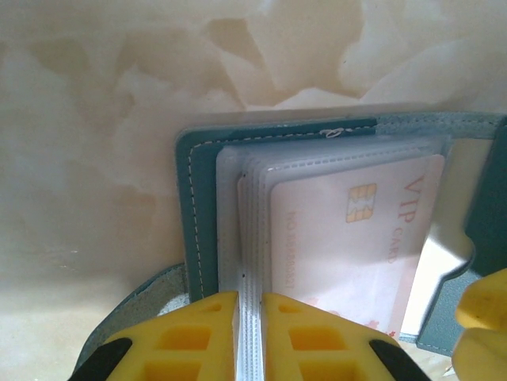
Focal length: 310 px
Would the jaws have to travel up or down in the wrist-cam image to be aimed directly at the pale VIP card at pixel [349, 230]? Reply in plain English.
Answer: Up.
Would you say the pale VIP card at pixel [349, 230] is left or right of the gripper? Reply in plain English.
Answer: Right.
